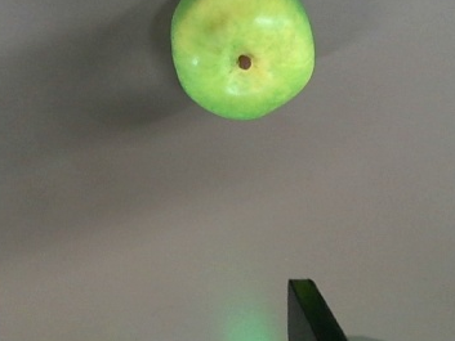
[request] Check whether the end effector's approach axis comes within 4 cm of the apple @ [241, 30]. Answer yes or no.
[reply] no
